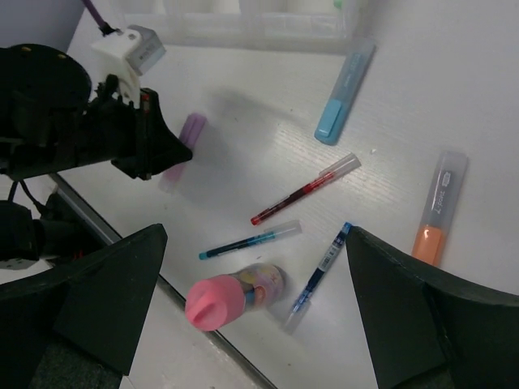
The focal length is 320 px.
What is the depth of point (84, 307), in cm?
8.5
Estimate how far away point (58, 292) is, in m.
0.075
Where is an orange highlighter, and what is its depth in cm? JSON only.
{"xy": [446, 185], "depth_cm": 29.6}
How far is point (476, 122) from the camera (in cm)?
29.1
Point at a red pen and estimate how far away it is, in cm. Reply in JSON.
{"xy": [350, 162], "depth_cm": 33.9}
